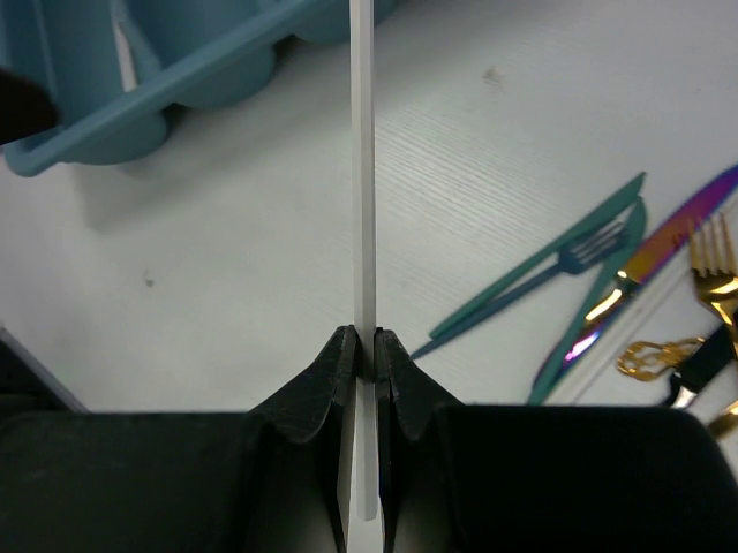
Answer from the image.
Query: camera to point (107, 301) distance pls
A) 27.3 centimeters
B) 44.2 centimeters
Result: B
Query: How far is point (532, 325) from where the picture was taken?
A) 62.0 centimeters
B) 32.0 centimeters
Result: B
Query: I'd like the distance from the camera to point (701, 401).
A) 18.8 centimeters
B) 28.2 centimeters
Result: B
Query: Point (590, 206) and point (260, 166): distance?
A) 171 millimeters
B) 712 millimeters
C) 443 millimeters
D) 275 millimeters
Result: D
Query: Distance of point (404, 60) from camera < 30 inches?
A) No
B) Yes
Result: B
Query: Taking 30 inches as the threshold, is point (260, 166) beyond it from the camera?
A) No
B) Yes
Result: A
